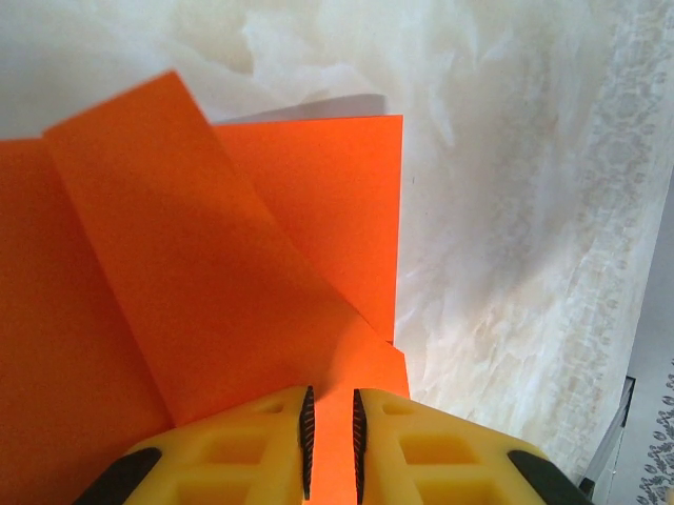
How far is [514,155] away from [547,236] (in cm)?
6.2

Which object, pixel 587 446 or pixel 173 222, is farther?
pixel 587 446

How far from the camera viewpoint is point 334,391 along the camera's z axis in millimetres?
100

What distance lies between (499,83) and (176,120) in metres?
0.110

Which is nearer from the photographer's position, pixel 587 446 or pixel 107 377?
pixel 107 377

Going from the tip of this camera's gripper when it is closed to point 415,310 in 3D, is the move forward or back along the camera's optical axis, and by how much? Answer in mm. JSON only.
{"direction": "forward", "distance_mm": 30}

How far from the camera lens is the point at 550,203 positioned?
18.9 centimetres

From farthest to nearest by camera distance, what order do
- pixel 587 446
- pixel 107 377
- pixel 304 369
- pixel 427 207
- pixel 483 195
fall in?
pixel 587 446, pixel 483 195, pixel 427 207, pixel 304 369, pixel 107 377

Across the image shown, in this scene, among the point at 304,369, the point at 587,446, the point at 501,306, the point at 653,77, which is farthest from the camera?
the point at 587,446

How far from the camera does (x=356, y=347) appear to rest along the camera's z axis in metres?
0.101

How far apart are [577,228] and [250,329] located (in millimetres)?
216

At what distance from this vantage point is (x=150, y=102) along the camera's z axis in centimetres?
5.9

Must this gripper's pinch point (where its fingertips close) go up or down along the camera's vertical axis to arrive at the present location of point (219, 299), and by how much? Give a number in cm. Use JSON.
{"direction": "up", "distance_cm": 2.7}

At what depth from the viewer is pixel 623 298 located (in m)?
0.386

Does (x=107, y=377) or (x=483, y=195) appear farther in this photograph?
(x=483, y=195)

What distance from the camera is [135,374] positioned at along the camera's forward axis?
6.7 centimetres

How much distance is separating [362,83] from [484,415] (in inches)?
6.21

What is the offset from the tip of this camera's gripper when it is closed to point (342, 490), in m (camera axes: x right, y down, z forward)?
(0.003, 0.028, 0.015)

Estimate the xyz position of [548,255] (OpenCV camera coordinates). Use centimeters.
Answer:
(10.6, 0.0, 20.1)

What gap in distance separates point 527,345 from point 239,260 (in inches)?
7.11

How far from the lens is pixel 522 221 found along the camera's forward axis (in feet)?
0.557

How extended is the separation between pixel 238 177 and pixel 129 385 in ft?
0.126

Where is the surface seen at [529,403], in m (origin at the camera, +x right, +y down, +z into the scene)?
(0.112, 0.083, 0.231)

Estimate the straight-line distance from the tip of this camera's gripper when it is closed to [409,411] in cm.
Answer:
2.2

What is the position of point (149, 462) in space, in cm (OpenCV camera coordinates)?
(-2.6, 3.0, 6.0)

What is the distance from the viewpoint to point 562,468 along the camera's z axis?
1.126ft

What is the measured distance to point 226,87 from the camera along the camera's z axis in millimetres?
68
